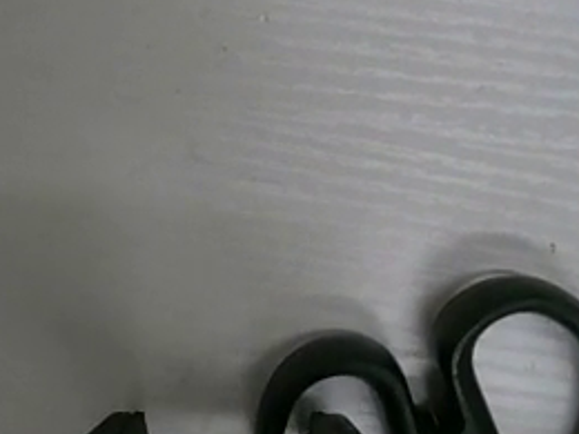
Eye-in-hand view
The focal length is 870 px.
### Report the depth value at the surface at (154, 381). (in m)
approximately 0.143 meters

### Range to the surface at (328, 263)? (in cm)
approximately 13.9 centimeters

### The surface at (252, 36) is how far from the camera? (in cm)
approximately 12.7 centimeters

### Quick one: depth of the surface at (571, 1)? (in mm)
approximately 130 millimeters

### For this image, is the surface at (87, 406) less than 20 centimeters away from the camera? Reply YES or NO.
YES

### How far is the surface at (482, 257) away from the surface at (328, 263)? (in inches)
approximately 1.0 inches

